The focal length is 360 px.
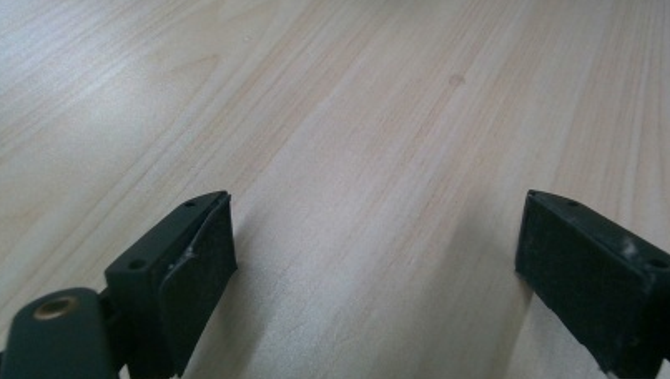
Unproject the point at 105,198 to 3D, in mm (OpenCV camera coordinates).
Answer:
(-74, 3, 117)

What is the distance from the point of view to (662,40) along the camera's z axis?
14.8 centimetres

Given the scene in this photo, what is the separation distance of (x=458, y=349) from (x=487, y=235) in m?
0.035

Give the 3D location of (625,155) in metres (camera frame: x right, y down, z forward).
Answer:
(0.100, -0.012, 0.121)

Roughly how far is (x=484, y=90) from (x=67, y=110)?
15.7cm

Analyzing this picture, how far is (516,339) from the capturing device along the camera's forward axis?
0.312 ft

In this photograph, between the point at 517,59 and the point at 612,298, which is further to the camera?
the point at 517,59

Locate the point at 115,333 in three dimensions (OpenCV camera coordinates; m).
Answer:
(-0.037, 0.024, 0.061)

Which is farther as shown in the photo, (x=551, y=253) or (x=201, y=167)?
(x=201, y=167)

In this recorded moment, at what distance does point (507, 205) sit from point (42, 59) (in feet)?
0.614

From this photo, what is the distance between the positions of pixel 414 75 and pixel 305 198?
2.65 inches

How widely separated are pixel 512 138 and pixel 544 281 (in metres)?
0.061

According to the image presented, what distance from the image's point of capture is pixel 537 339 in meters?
0.095

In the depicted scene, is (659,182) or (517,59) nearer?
(659,182)

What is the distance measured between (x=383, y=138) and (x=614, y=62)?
0.102 m

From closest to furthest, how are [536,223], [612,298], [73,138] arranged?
[612,298]
[536,223]
[73,138]

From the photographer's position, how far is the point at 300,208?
11.4cm

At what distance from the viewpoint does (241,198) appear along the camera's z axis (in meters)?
0.116

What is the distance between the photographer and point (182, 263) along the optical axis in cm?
6.9

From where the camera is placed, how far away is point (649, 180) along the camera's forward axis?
11.7 cm

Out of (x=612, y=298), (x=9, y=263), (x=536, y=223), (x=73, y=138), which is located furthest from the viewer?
(x=73, y=138)

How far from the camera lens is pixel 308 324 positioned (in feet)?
0.321

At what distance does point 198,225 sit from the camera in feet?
0.255
